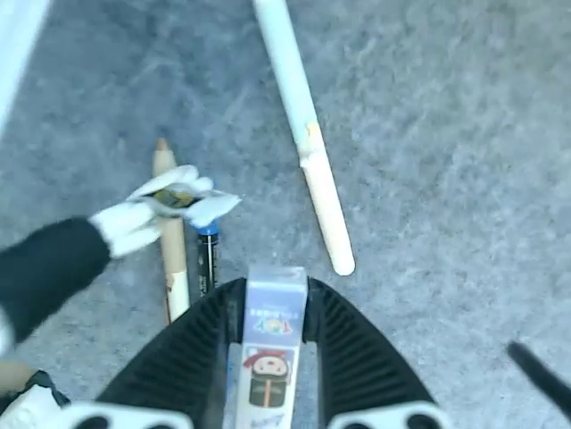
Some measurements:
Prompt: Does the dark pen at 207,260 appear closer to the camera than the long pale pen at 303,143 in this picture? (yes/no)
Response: No.

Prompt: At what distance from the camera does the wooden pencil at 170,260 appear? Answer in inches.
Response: About 8.1 inches.

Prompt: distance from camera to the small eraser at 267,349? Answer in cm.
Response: About 12.0 centimetres.

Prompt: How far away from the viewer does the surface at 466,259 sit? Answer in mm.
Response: About 210 millimetres.

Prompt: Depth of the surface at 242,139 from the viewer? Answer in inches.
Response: About 7.4 inches.

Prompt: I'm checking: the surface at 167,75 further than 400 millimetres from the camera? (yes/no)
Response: No.

